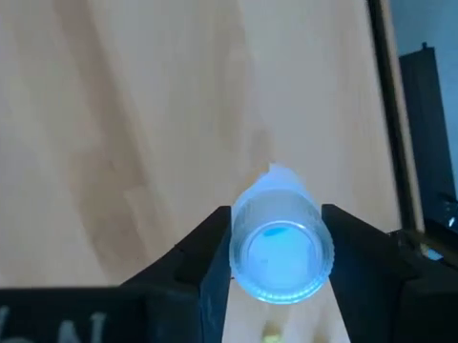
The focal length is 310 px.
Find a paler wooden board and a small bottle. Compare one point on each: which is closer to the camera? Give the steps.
Paler wooden board: pixel (125, 104), depth ≈ 23.1 cm
Small bottle: pixel (281, 248), depth ≈ 8.8 cm
Comparison: 8.8 < 23.1
Closer to the camera: small bottle
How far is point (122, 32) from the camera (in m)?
0.22
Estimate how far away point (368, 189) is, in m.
0.26
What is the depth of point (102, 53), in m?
0.26
